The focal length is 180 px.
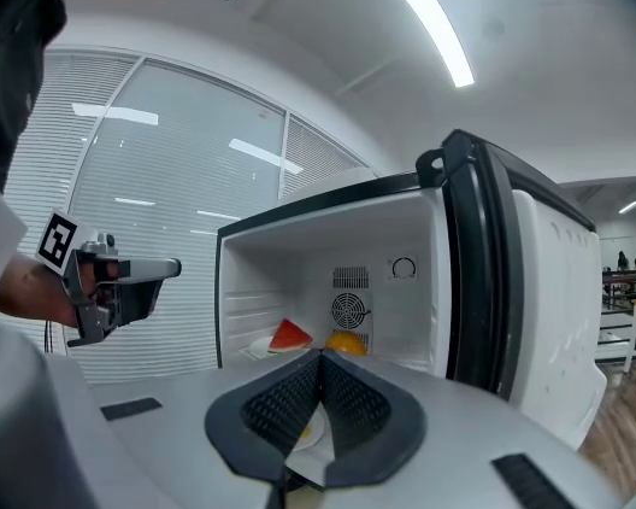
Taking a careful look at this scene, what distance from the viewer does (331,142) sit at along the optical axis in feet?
5.226

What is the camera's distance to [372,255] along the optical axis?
383 mm

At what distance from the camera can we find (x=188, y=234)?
79.7 centimetres

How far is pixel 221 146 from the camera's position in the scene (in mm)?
927

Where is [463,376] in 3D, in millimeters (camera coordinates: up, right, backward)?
(-102, 121, -108)

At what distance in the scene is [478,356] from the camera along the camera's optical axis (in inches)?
3.39

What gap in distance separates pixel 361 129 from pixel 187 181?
6.737ft

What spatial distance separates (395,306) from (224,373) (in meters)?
0.345

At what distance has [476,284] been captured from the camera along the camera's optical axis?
0.315 ft

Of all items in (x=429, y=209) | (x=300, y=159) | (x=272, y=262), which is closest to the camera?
(x=429, y=209)

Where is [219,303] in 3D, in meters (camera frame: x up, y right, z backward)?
(-0.097, -0.200, -0.338)

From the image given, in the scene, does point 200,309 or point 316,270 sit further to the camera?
point 200,309

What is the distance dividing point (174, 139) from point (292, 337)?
45.02 inches

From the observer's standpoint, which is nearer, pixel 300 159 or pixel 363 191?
pixel 363 191

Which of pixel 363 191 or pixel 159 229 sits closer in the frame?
pixel 363 191

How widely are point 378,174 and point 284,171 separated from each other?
4.528 ft

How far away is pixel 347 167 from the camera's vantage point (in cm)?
172.8

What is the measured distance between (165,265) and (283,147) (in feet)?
4.140

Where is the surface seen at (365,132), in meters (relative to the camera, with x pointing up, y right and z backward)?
(1.558, 0.588, -2.031)

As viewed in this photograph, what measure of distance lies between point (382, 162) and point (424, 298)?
2.412 meters

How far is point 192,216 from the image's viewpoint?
0.814m

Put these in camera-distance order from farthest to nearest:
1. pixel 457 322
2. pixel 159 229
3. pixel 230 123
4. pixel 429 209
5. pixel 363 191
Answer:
1. pixel 230 123
2. pixel 159 229
3. pixel 363 191
4. pixel 429 209
5. pixel 457 322

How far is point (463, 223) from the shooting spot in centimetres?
10.6
